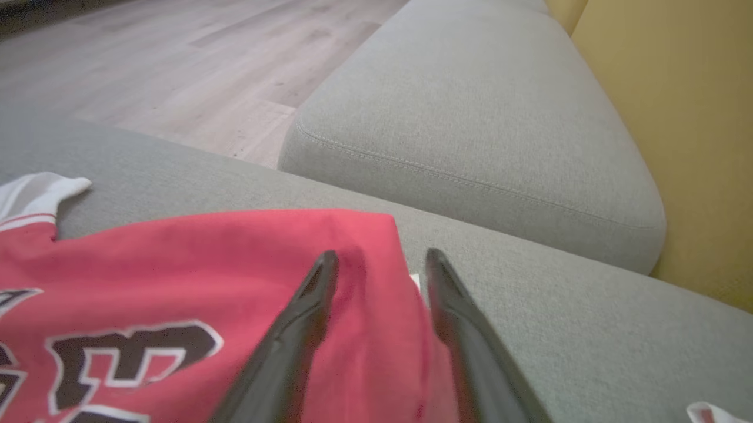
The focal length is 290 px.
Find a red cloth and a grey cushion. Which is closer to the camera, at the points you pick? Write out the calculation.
Red cloth: at (184, 304), depth ≈ 12.9 cm
Grey cushion: at (461, 125), depth ≈ 39.6 cm
Comparison: 12.9 < 39.6
Answer: red cloth
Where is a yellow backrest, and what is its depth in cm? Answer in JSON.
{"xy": [665, 49], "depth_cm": 50.1}
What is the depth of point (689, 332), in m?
0.215
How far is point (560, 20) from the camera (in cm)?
112.9
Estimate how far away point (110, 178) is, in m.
0.238
